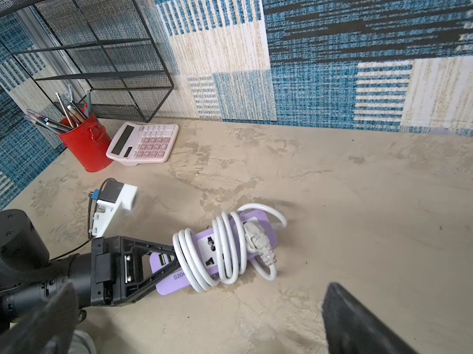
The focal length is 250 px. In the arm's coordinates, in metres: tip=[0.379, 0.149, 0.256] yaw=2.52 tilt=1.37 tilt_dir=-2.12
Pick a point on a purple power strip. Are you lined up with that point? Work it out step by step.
Purple power strip: at (173, 283)
Spot straight below the gripper: below the picture
Error right in the picture: about -0.095 m
Error up in the picture: about 0.103 m
Picture right, in the arm's axes = (cos(yaw), sin(yaw)) = (cos(2.52), sin(2.52)) = (-0.813, 0.582)
Picture up, in the arm's axes = (-sin(yaw), cos(yaw)) = (-0.582, -0.813)
Move = error right * picture right + error up * picture up = -0.095 * (-0.813, 0.582) + 0.103 * (-0.582, -0.813) = (0.017, -0.139) m
Goal = tip + move = (0.379, 0.149) + (0.017, -0.139) = (0.396, 0.010) m
Distance to move = sqrt(0.017^2 + (-0.139)^2) = 0.140 m
Lined up (within 0.02 m)? 0.140 >= 0.02, so no
